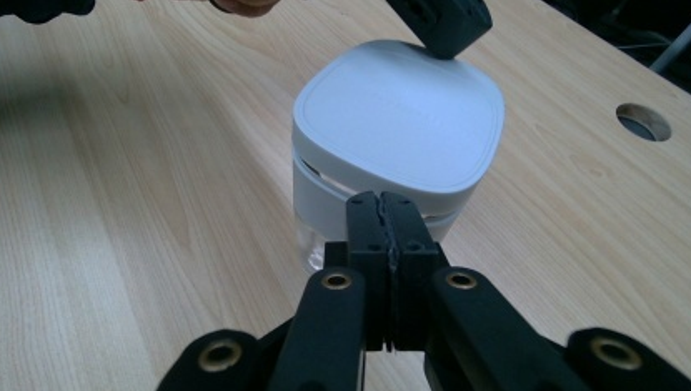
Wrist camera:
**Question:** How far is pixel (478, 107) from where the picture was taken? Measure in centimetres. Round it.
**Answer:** 15

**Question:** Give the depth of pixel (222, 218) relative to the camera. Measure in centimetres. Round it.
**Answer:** 24

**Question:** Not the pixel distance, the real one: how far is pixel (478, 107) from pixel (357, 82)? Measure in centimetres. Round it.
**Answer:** 5

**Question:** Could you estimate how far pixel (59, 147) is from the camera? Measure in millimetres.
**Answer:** 257

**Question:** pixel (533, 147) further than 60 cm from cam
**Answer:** No.

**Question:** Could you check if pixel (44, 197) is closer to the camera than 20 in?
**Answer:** Yes.

